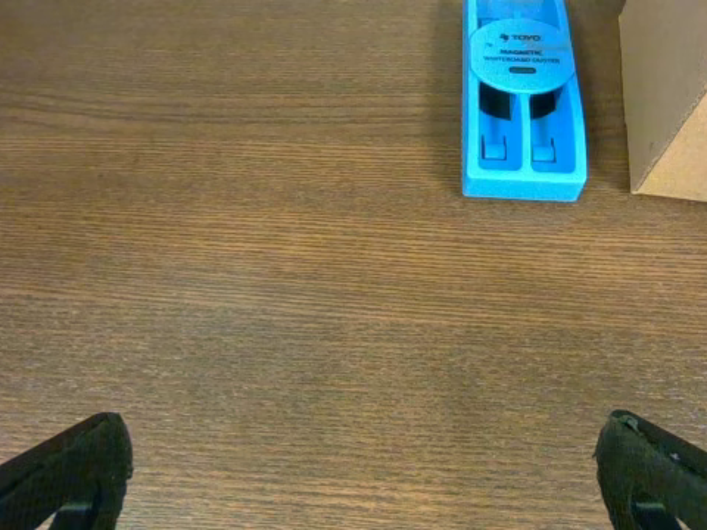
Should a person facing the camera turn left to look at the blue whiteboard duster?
yes
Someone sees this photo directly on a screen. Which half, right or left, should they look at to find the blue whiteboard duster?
right
